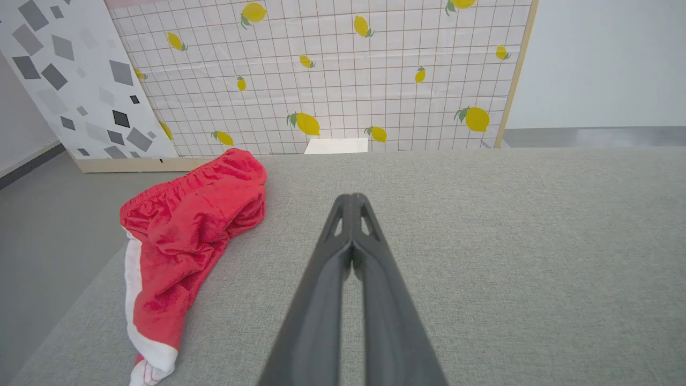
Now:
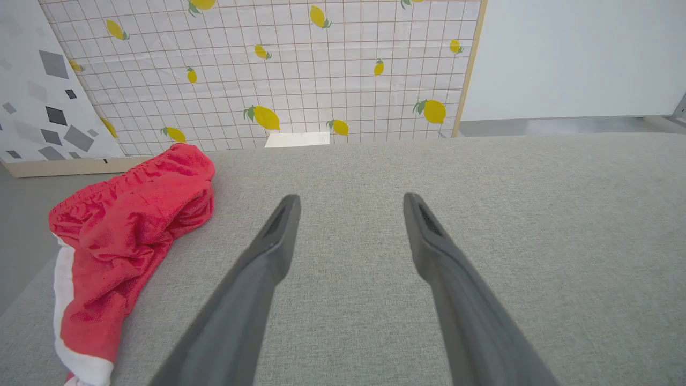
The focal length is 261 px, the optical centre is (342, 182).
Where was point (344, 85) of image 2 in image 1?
[384, 92]
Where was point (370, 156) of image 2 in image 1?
[413, 165]
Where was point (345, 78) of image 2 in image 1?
[385, 85]
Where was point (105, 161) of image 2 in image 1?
[161, 160]
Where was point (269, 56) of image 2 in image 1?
[313, 64]
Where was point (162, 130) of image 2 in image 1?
[212, 133]
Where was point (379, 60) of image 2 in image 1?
[421, 67]
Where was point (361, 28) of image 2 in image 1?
[404, 36]
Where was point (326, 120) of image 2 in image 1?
[365, 127]
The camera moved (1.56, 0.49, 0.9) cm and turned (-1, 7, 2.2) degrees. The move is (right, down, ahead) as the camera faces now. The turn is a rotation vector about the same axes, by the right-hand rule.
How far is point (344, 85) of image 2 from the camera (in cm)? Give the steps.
In image 1: (384, 92)
Lens distortion: small
With the camera's turn undone = (384, 92) rotated by (1, -7, -2.2) degrees = (348, 87)
Parallax in x = 348 - 344 = 4 px, too small to triangulate
Depth by eye ~ 85.9 cm
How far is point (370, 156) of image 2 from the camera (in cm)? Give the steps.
In image 1: (413, 165)
Lens distortion: small
With the camera's turn undone = (413, 165) rotated by (1, -7, -2.2) degrees = (379, 159)
Parallax in x = 379 - 370 = 9 px, too small to triangulate
Depth by eye ~ 40.0 cm
